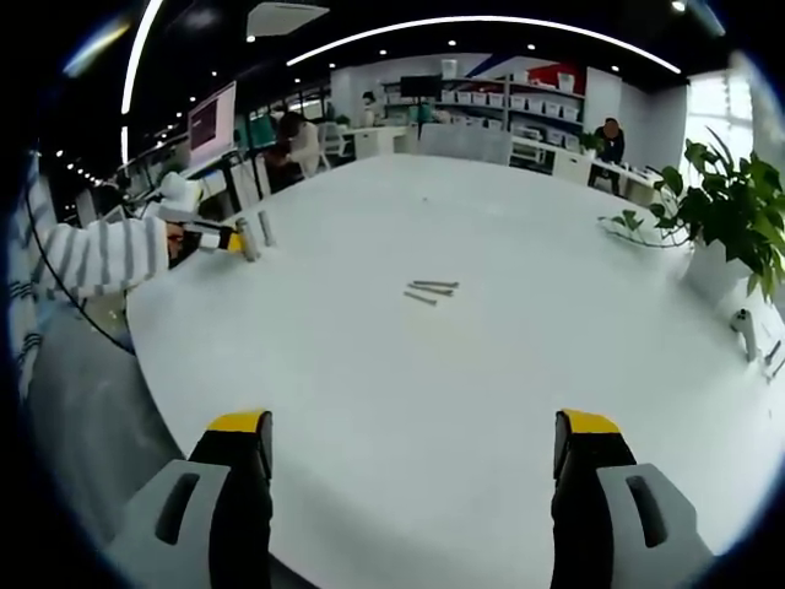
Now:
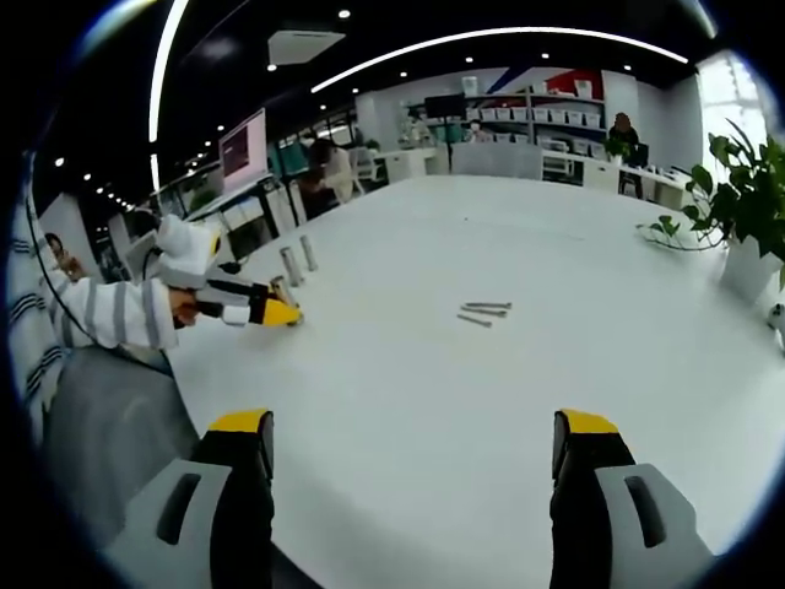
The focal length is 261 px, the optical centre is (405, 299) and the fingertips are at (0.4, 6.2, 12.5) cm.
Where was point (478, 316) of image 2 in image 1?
[424, 294]
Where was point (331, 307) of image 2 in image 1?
[285, 280]
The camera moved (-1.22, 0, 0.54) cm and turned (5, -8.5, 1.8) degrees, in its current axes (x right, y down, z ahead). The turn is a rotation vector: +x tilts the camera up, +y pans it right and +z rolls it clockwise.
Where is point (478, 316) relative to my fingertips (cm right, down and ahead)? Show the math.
Match in image 1: (424, 294)
Lens distortion: too large to triangulate
Depth by eye: about 27.5 cm
Right of the camera: about 7.9 cm
Down from the camera: about 1.8 cm
From the fingertips = (right, down, depth) - fingertips = (7.9, 1.8, 27.5) - (0.4, 6.2, 12.5) = (7.5, -4.4, 15.0) cm
Would the fingertips close on that exact spot? no
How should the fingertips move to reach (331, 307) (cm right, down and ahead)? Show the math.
Match in image 1: (285, 280)
Lens distortion: small
Without the rotation = (285, 280) rotated by (-5, 8.5, -1.8) degrees = (329, 306)
Parallax in x = 329 - 331 = -2 px, too small to triangulate
Depth by eye: about 33.1 cm
Right of the camera: about -9.6 cm
Down from the camera: about 1.0 cm
From the fingertips = (right, down, depth) - fingertips = (-9.6, 1.0, 33.1) - (0.4, 6.2, 12.5) = (-10.0, -5.2, 20.6) cm
Would the fingertips close on that exact spot? no
